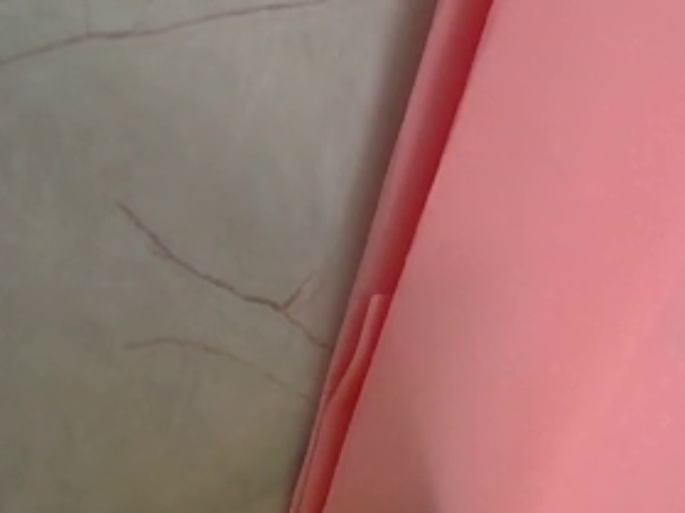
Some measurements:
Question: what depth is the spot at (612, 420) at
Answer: I'd say 0.106 metres.

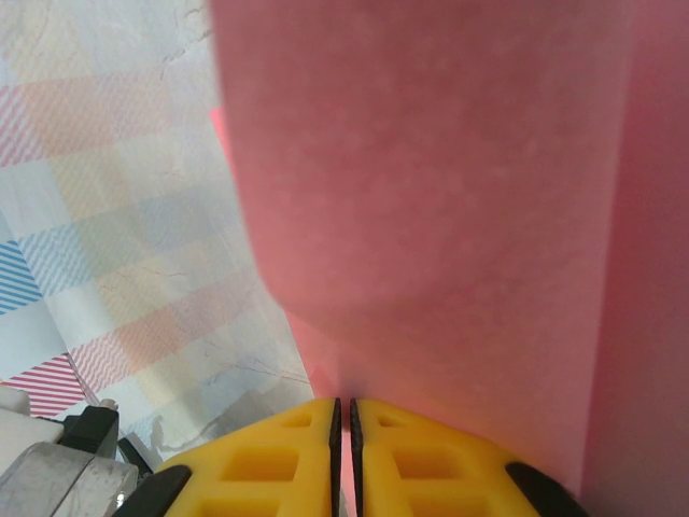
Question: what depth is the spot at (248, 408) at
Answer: I'd say 0.145 metres.

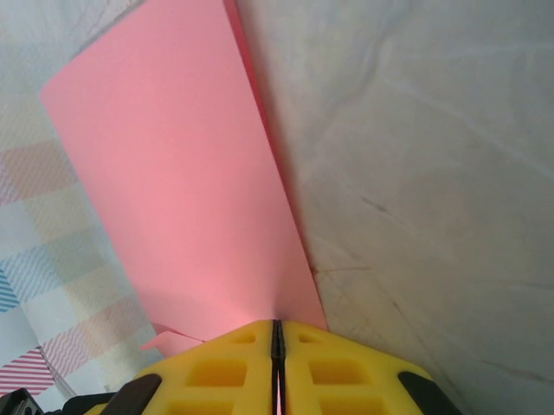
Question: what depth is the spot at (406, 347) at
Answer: I'd say 0.068 metres.

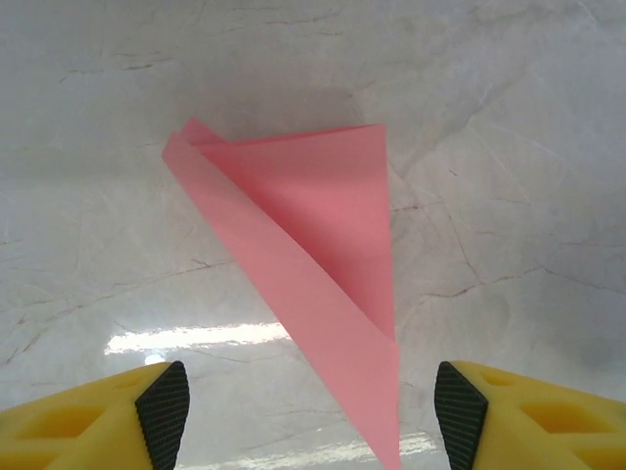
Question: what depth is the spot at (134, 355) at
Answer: I'd say 0.167 metres.

